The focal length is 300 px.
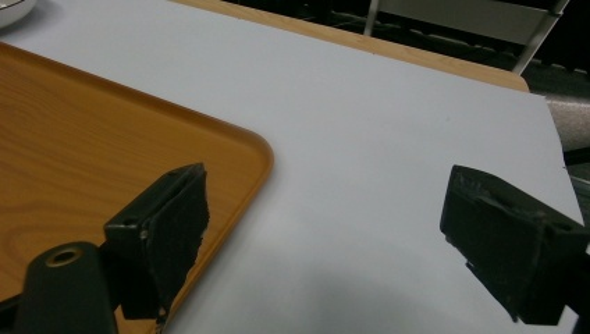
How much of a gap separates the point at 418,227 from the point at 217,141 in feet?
0.550

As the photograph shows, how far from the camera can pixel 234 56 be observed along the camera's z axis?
0.356 m

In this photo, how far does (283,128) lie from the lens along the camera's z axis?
0.272 metres

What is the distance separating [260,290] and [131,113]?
0.196 m

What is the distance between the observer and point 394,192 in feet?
0.759

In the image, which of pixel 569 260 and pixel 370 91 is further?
pixel 370 91

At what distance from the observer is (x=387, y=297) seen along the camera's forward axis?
0.580 feet

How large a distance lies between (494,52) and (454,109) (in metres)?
1.888

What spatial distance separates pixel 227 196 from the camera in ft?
0.704

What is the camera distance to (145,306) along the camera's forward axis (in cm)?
6.8

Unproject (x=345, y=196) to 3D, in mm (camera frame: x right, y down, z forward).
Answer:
(38, 23, 225)

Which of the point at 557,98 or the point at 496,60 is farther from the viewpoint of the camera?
the point at 496,60

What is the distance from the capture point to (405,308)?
6.81 inches

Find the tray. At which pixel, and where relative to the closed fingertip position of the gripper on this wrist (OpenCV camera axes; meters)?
(71, 139), offset (-0.188, -0.028, 0.128)

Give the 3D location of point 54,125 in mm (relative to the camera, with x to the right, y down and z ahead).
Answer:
(-200, -34, 250)

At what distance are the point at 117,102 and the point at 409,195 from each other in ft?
0.879

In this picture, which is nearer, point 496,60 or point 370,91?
point 370,91

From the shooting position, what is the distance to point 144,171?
22.4cm
